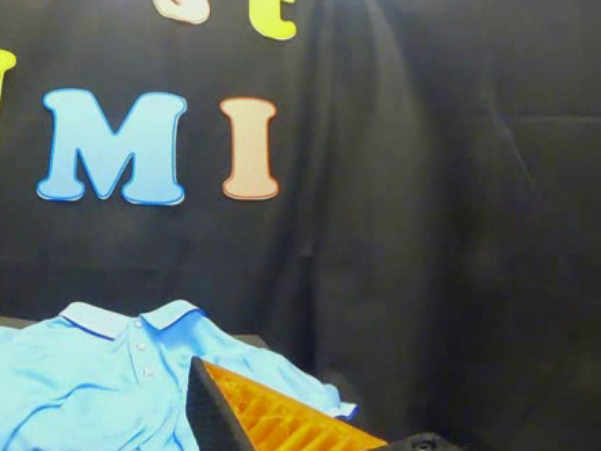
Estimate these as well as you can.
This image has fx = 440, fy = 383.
**Out of pixel (x=376, y=260) and pixel (x=111, y=243), which is closer in?**
Pixel (x=111, y=243).

**Estimate the camera's range to pixel (x=456, y=77).**
101.8 centimeters.

**Figure out whether pixel (x=238, y=217) or pixel (x=68, y=383) is nearer the camera.**
Pixel (x=68, y=383).

**distance camera pixel (x=187, y=61)**
105.7 centimeters.

**how far pixel (x=238, y=217) from pixel (x=187, y=61)**
48.5 centimeters.

